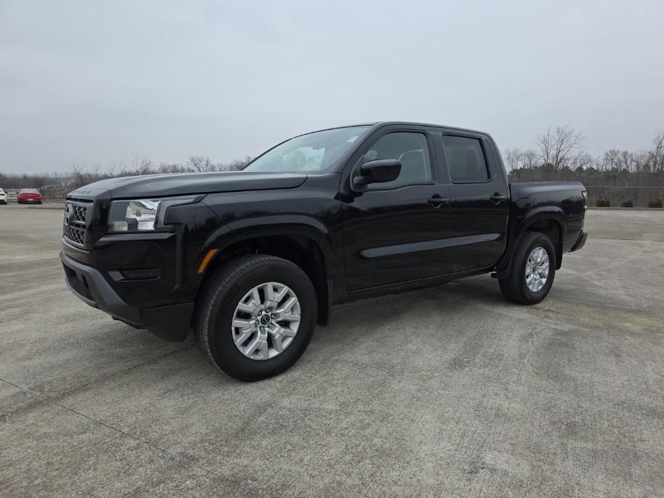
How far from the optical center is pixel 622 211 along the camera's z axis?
2375cm

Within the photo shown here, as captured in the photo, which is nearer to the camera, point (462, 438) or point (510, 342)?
point (462, 438)

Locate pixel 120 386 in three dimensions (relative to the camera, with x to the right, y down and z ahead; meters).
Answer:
(-1.40, 0.91, 2.91)

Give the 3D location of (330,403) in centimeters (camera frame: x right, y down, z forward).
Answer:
(-1, 95, 270)

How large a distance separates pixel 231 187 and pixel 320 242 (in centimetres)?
75

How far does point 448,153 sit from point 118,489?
144 inches

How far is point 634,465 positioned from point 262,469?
1.78 m

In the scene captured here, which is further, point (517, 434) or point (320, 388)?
point (320, 388)

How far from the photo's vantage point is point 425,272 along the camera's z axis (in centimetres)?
392

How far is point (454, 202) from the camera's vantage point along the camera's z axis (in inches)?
160

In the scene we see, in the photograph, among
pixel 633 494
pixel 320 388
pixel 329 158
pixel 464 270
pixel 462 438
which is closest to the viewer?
pixel 633 494

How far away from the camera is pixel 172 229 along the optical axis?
8.56 feet

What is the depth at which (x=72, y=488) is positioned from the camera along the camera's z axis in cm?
193

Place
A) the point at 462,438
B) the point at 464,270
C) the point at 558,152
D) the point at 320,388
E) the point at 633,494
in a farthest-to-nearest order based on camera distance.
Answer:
the point at 558,152 → the point at 464,270 → the point at 320,388 → the point at 462,438 → the point at 633,494

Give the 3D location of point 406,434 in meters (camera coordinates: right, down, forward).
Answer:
(0.40, 1.00, 2.38)

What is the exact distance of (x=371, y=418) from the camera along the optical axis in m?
2.54

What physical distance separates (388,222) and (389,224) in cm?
2

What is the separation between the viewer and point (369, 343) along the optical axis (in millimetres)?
3727

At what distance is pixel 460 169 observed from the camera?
169 inches

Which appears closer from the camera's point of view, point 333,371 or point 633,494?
point 633,494

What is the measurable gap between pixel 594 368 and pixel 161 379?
3.10 meters

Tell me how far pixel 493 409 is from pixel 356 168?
1922 millimetres

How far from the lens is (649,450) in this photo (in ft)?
7.34
